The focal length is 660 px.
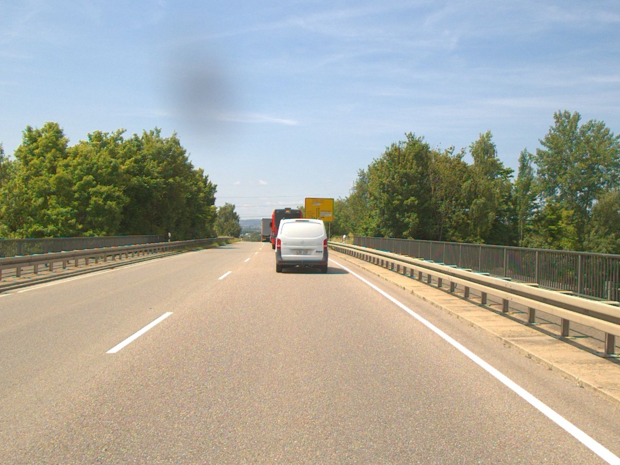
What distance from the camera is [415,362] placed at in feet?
25.0

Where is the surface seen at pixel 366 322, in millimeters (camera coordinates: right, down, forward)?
(926, 1414, 10933)

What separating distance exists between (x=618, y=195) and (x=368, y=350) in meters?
66.6

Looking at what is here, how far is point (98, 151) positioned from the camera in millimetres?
46129

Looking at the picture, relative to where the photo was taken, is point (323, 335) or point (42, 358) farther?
point (323, 335)

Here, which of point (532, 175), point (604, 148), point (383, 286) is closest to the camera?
point (383, 286)

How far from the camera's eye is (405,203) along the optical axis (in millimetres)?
50389

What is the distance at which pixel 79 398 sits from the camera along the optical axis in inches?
234

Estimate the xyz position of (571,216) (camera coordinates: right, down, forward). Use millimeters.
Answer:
(26405, -1488, 66378)

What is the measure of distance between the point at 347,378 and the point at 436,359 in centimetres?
146

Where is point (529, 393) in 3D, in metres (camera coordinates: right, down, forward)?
(2.06, 1.44, 6.17)

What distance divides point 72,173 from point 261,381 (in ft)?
124

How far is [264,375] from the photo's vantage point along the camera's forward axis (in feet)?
22.6

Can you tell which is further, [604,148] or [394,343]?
[604,148]

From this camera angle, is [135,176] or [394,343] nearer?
[394,343]

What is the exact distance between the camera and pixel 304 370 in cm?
716

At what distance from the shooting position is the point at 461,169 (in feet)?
179

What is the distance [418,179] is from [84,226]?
27.5 m

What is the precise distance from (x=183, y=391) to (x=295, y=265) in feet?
53.2

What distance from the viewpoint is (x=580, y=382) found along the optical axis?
659 centimetres

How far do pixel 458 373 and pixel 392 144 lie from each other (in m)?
47.9

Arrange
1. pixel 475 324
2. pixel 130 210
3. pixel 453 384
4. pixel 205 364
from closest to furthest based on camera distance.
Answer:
pixel 453 384
pixel 205 364
pixel 475 324
pixel 130 210

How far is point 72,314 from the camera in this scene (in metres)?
12.2
